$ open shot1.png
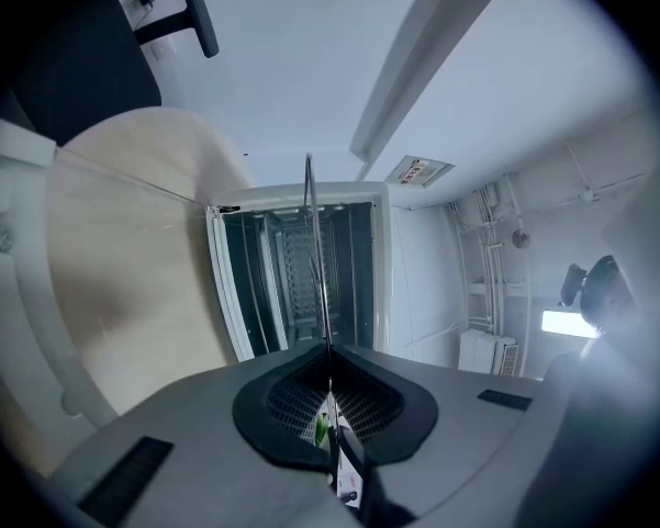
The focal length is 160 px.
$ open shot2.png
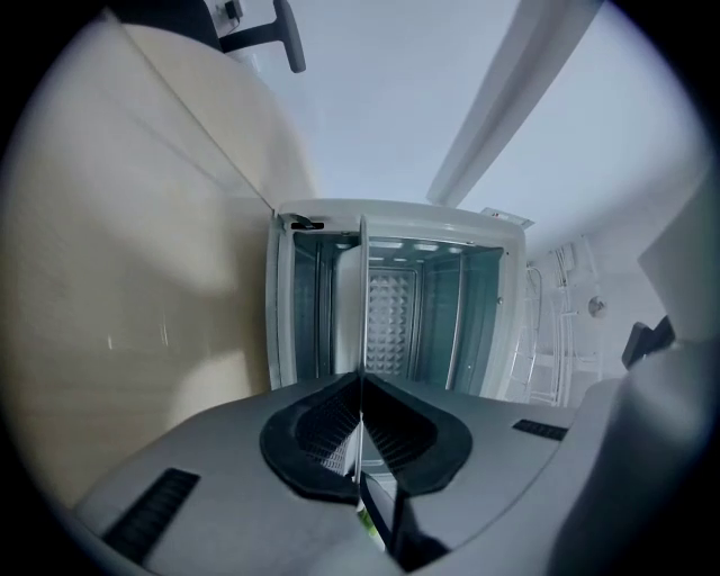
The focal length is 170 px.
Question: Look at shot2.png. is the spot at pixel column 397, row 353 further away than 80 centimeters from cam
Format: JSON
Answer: {"estimate": false}

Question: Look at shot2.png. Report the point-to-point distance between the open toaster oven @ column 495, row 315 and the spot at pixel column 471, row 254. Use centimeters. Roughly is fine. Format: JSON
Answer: {"estimate_cm": 8}

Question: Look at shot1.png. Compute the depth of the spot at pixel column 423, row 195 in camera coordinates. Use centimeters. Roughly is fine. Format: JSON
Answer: {"estimate_cm": 176}

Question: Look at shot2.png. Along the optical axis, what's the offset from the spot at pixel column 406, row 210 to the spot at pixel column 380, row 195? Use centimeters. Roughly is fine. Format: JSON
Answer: {"estimate_cm": 103}

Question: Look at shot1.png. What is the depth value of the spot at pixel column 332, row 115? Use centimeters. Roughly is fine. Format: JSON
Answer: {"estimate_cm": 81}

